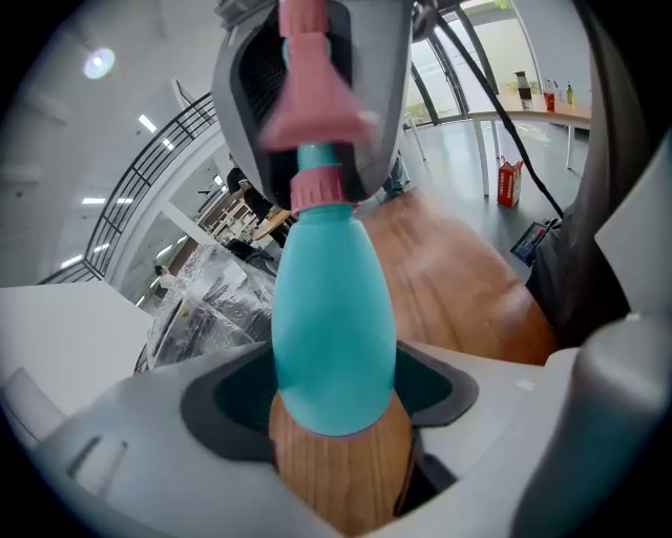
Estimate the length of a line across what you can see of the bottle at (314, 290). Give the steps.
Actual size ≈ 4.7 cm
Edge pixels: (275, 290), (386, 290)
Size in the image = 386 - 275 = 111 px
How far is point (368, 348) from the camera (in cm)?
5.6
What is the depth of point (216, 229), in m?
3.219
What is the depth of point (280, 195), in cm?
6.6
